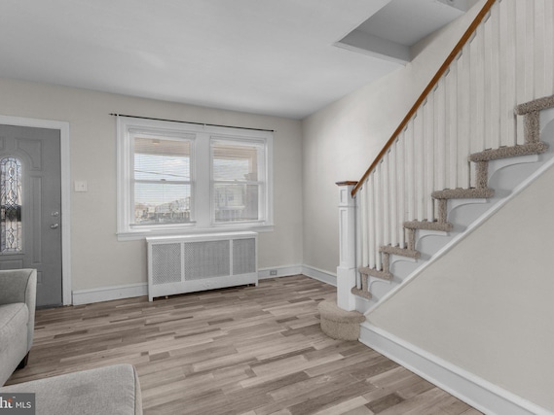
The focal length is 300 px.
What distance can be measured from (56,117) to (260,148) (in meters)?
2.60

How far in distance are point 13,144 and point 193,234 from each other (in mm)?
2201

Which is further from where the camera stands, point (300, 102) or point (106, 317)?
point (300, 102)

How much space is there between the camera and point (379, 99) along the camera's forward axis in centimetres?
339

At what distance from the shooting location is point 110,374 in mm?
1182

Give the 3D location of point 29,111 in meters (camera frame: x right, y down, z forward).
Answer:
(-2.77, -1.08, 3.35)

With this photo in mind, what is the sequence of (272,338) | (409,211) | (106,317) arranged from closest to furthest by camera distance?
(409,211) → (272,338) → (106,317)

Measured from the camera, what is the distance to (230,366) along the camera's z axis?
85.3 inches

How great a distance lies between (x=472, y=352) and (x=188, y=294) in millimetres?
3164

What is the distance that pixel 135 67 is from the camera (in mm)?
3001

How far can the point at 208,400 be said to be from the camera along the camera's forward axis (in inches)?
70.8

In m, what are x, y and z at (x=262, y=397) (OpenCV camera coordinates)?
(-0.09, 1.17, 1.83)

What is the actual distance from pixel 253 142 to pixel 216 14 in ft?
8.03

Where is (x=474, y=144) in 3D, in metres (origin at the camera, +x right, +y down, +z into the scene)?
(1.32, -0.42, 1.96)

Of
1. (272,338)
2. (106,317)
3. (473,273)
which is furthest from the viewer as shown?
(106,317)

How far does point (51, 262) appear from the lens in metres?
3.43

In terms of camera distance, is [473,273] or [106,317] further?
[106,317]

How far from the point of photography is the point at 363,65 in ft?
10.1

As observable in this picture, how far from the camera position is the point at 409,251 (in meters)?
2.06

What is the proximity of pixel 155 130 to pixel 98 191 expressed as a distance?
3.44ft

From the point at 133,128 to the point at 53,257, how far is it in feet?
5.90

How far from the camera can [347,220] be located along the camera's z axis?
2.58m

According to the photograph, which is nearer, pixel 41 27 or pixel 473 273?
pixel 473 273
